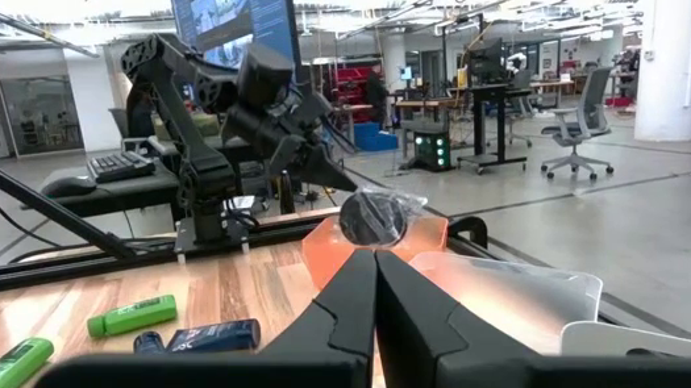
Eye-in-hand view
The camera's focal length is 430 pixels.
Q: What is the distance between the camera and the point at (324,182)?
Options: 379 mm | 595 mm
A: 595 mm
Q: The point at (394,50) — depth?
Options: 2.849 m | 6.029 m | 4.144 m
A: 6.029 m
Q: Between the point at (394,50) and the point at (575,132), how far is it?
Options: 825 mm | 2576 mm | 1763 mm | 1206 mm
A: 2576 mm
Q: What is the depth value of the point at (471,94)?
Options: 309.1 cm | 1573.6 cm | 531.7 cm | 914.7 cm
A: 531.7 cm
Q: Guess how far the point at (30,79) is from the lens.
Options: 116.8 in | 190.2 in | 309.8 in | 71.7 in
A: 190.2 in
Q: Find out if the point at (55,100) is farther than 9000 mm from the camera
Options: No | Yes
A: No
